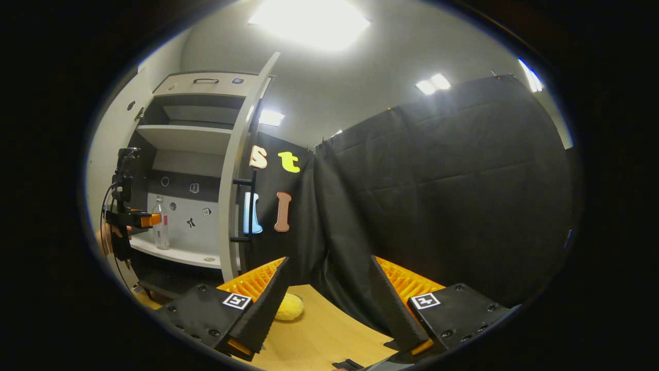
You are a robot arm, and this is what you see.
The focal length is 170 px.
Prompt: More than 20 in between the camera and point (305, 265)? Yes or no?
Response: yes

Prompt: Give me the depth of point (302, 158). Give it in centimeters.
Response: 147

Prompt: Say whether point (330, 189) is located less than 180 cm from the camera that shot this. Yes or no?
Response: yes

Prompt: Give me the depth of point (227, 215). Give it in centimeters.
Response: 18

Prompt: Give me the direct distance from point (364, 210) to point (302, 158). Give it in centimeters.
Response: 80

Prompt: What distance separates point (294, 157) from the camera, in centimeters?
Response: 140

